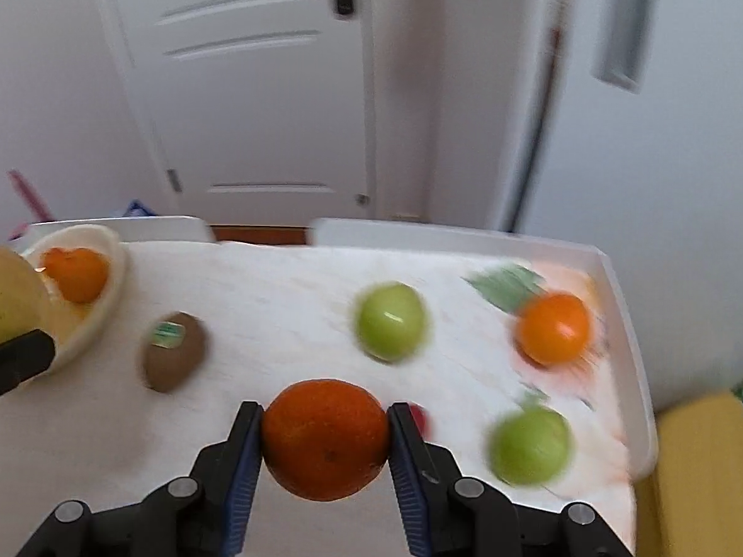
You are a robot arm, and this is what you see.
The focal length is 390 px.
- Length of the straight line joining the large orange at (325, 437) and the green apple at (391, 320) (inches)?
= 6.2
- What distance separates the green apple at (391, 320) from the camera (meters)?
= 0.247
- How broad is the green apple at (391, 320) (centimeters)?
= 4.9
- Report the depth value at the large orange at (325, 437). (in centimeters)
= 9.9
